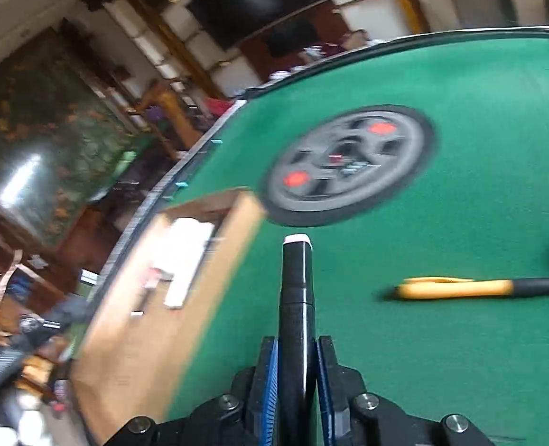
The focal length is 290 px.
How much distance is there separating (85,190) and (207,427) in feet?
11.29

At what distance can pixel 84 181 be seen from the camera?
2759mm

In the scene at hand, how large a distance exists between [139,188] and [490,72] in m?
1.91

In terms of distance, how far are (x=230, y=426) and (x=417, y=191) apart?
229 mm

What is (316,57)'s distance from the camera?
7.387 feet

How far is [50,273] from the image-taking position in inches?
89.73

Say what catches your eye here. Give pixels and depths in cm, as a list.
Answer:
- orange-and-black pen (484,288): 13.9 cm
- black marker (296,352): 9.8 cm

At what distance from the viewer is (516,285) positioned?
12.8cm

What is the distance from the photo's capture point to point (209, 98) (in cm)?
299.6

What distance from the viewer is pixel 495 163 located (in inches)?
7.86

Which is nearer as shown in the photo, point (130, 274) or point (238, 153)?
point (130, 274)

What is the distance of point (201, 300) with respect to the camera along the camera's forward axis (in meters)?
0.27

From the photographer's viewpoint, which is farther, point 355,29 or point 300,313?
point 355,29

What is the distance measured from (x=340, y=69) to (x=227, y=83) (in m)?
2.72

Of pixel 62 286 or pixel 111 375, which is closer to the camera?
pixel 111 375

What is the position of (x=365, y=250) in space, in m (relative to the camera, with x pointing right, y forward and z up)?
(0.071, 0.220, -0.020)

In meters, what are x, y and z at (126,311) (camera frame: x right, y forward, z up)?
(-0.220, 0.377, -0.121)

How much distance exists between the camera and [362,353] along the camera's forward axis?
164mm
